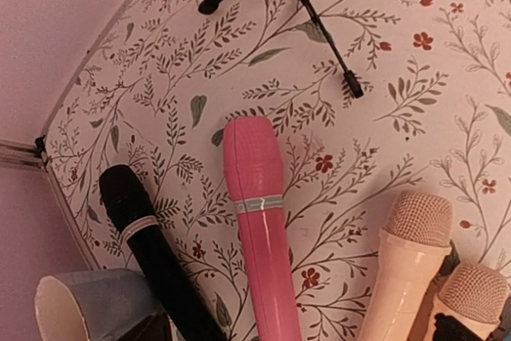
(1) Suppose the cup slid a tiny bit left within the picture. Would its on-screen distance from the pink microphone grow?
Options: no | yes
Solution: yes
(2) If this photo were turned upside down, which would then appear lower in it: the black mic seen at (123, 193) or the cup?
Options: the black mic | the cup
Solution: the black mic
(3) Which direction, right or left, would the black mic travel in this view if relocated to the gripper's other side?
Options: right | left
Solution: right
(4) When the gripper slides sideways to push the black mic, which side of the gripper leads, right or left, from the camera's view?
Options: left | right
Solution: left
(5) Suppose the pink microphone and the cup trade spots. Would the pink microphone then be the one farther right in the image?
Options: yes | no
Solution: no
